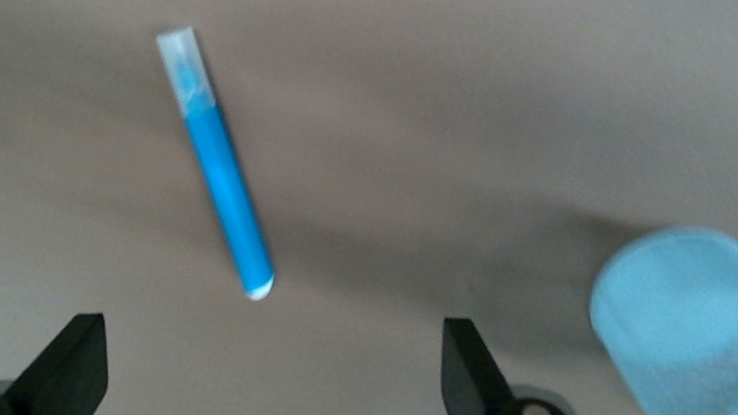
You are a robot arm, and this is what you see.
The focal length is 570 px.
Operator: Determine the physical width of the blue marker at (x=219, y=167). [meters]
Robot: 0.016 m or so.
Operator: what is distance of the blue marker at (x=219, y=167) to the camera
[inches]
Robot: 10.1 in or so.
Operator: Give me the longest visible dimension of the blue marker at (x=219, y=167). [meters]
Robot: Probably 0.134 m.
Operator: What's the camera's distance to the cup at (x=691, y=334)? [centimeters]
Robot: It's roughly 28.8 cm from the lens.
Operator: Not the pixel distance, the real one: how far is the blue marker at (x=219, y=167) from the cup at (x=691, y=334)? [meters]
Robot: Just about 0.252 m.
